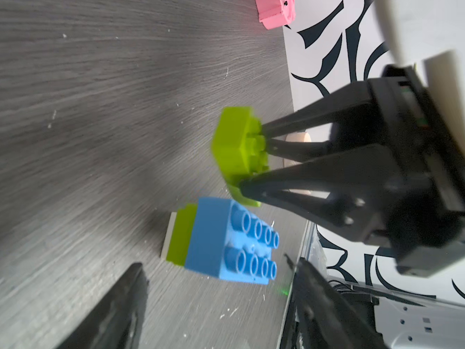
Query: does the lime green brick at column 239, row 141 fall within 0.044 m of gripper tips
True or false?
Result: False.
